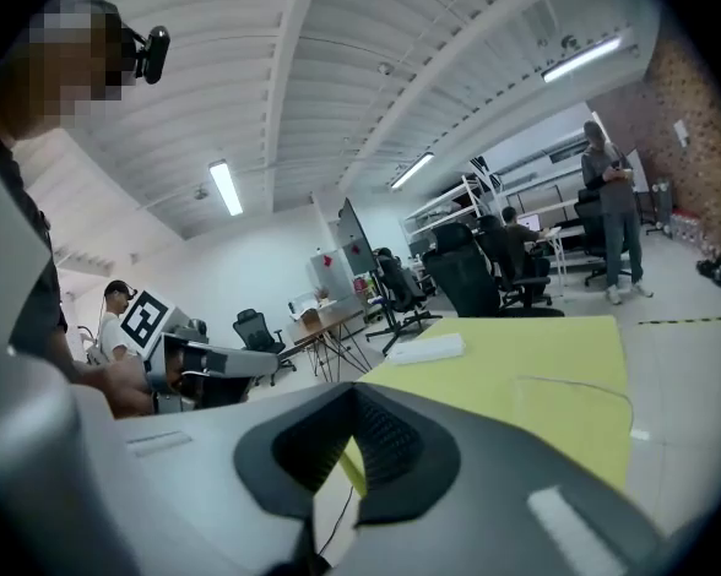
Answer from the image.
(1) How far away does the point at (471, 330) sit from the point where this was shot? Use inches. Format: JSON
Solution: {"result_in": 21.9}
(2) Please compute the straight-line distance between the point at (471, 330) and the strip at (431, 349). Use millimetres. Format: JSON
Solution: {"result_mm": 186}
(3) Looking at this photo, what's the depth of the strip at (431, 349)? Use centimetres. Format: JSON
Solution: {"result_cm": 49.0}
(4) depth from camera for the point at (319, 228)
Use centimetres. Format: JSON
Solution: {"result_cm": 357.3}
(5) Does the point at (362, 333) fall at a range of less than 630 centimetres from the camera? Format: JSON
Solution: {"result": true}
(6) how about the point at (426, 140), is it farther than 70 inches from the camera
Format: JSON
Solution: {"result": true}
